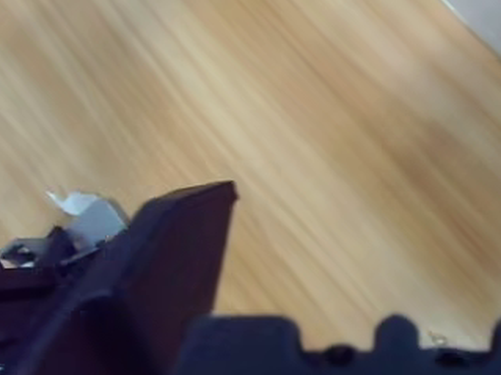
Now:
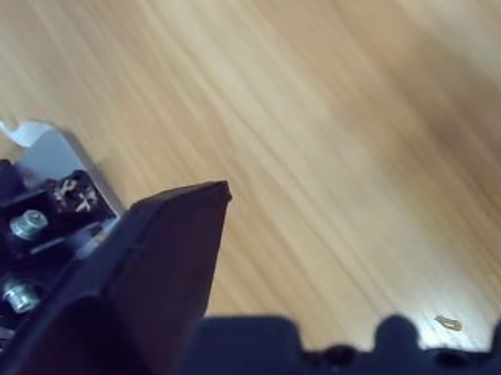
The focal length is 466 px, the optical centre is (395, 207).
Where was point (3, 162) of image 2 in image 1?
[57, 228]
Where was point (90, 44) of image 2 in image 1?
[129, 127]
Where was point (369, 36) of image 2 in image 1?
[357, 109]
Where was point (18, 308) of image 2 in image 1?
hidden
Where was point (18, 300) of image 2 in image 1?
hidden
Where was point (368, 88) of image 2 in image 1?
[358, 149]
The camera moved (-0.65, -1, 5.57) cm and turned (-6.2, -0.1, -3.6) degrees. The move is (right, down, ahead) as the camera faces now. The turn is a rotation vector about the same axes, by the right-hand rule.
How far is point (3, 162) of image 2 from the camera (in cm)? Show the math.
Match in image 1: (57, 228)
Lens distortion: small
Corrected for the turn = (57, 228) rotated by (6.2, 0.1, 3.6) degrees = (58, 156)
Disparity in x = 58 - 3 = 55 px
Pixels from centre = 58 - 395 = -337 px
Depth = (focal length * move right - pixels from centre * move ahead) / disparity = (466 * (-0.65) - (-337) * 5.57) / 55 = (-302.9 - (-1877.09)) / 55 = 1574.19 / 55 = 28.6 cm
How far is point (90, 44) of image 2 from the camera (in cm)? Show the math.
Match in image 1: (129, 127)
Lens distortion: small
Corrected for the turn = (129, 127) rotated by (6.2, 0.1, 3.6) degrees = (130, 57)
Disparity in x = 130 - 90 = 40 px
Pixels from centre = 130 - 395 = -265 px
Depth = (focal length * move right - pixels from centre * move ahead) / disparity = (466 * (-0.65) - (-265) * 5.57) / 40 = (-302.9 - (-1476.05)) / 40 = 1173.15 / 40 = 29.3 cm
